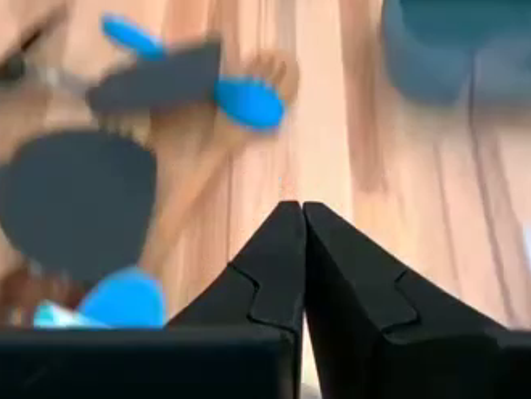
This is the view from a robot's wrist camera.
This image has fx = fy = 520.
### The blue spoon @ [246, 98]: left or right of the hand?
left

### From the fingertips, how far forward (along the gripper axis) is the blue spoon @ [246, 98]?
around 33.6 cm

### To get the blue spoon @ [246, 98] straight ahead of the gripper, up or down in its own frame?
down

